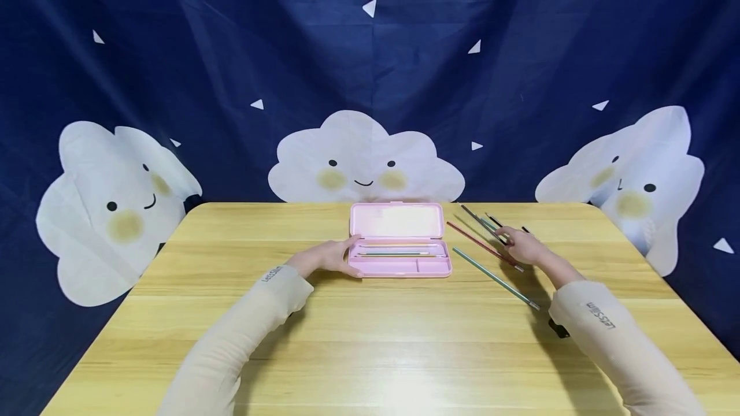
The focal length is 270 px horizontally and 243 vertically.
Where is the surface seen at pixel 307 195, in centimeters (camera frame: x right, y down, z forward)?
(-16.1, -3.2, 66.8)

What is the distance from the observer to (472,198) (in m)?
0.66

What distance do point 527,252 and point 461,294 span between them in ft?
0.46

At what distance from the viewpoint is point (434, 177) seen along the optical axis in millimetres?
623

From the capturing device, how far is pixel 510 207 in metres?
0.66

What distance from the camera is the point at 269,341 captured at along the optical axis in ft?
1.43

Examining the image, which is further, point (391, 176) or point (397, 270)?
point (391, 176)

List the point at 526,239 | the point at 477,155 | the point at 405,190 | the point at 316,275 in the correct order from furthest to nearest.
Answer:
the point at 405,190, the point at 477,155, the point at 316,275, the point at 526,239

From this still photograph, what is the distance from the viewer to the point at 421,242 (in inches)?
22.41

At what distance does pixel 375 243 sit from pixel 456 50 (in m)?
0.41

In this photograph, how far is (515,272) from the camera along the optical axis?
52.3 centimetres

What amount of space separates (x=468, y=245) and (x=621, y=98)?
398 mm

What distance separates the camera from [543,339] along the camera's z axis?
0.43 meters

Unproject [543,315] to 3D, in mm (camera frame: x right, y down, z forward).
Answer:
(289, 204, 458)

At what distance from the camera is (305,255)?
0.45 meters

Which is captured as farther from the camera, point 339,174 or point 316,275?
point 339,174

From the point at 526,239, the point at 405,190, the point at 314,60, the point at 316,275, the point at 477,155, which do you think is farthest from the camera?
the point at 405,190

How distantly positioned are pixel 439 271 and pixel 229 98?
1.747 ft

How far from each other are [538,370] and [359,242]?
370mm

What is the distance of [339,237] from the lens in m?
0.58

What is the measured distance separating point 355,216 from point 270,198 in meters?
0.24

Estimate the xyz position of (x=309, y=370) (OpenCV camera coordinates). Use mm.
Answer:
(-93, 268, 400)
